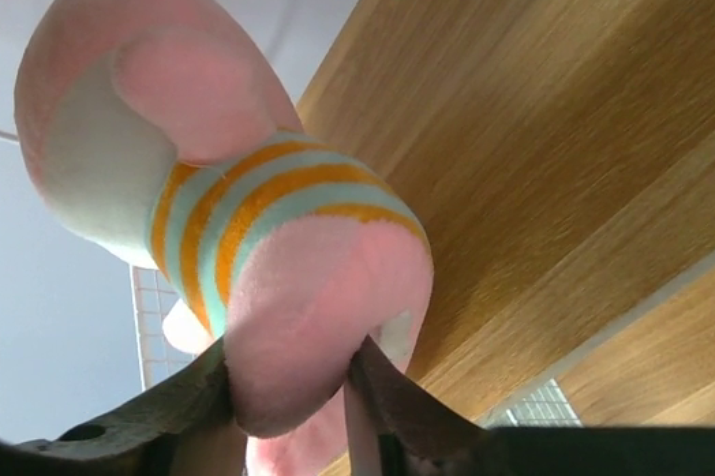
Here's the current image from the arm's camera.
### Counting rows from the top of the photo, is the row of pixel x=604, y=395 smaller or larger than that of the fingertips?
larger

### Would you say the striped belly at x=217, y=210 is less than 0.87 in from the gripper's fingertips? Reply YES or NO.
NO

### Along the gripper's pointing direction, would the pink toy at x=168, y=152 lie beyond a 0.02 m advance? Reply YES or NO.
YES

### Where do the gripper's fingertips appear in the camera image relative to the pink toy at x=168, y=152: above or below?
below

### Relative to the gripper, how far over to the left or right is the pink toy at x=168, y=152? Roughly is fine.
4 cm to the left

